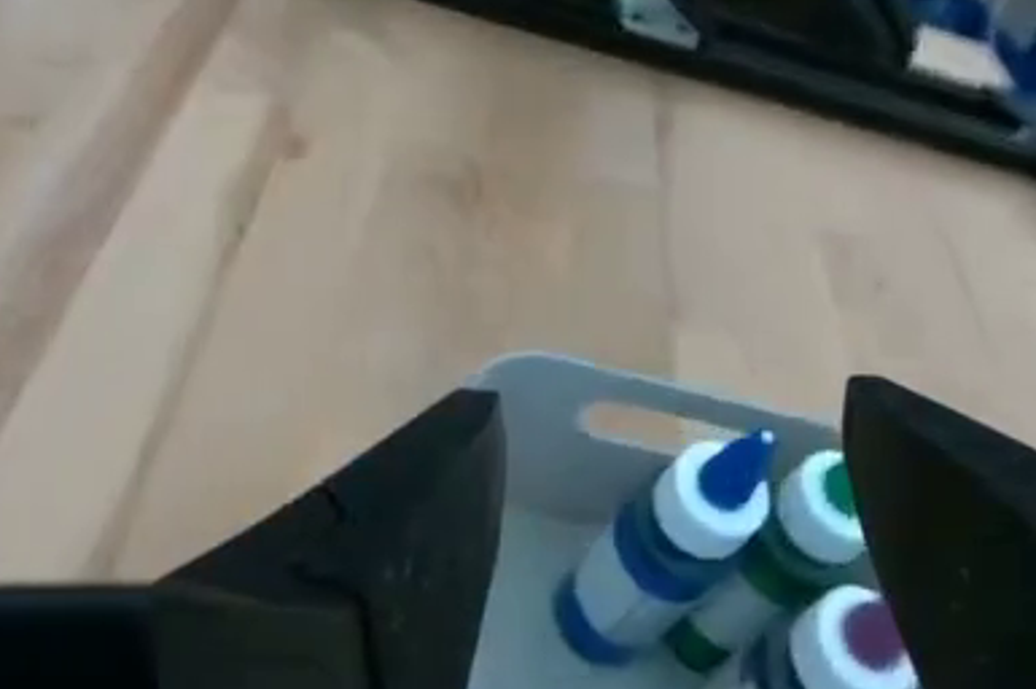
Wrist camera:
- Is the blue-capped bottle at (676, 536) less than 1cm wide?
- no
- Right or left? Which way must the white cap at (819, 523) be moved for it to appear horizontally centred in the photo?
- left
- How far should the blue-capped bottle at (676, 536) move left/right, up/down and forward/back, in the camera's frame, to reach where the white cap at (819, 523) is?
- right by 3.6cm, up by 0.3cm and forward by 0.1cm
